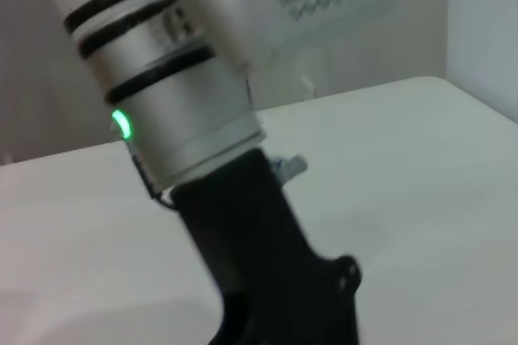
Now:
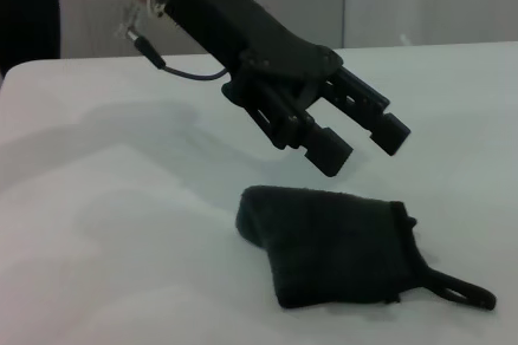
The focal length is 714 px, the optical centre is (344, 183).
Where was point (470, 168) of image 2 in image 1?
[367, 218]
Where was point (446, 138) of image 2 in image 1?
[342, 192]
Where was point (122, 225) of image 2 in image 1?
out of view
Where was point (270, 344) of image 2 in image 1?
out of view
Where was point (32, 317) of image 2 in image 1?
out of view
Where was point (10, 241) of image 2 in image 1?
out of view
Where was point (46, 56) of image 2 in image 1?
out of view
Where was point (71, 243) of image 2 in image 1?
out of view
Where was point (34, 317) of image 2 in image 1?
out of view
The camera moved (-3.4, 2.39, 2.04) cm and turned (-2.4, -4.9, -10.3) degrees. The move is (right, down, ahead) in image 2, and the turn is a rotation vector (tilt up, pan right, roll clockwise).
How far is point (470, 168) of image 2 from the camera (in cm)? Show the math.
In image 1: (367, 218)
Lens distortion: small
With the camera's turn undone = (367, 218) rotated by (2.4, 4.9, 10.3) degrees = (424, 197)
Disparity in x = 424 - 470 = -46 px
Pixels from centre = 424 - 344 = 80 px
Depth = (focal length * move right - pixels from centre * move ahead) / disparity = (714 * (-3.4) - 80 * 2.04) / (-46) = (-2427.6 - 163.2) / (-46) = -2590.8 / (-46) = 56.3 cm
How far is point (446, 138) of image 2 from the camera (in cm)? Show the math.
In image 1: (342, 192)
Lens distortion: small
With the camera's turn undone = (342, 192) rotated by (2.4, 4.9, 10.3) degrees = (404, 167)
Disparity in x = 404 - 446 = -42 px
Pixels from centre = 404 - 344 = 60 px
Depth = (focal length * move right - pixels from centre * move ahead) / disparity = (714 * (-3.4) - 60 * 2.04) / (-42) = (-2427.6 - 122.4) / (-42) = -2550 / (-42) = 60.7 cm
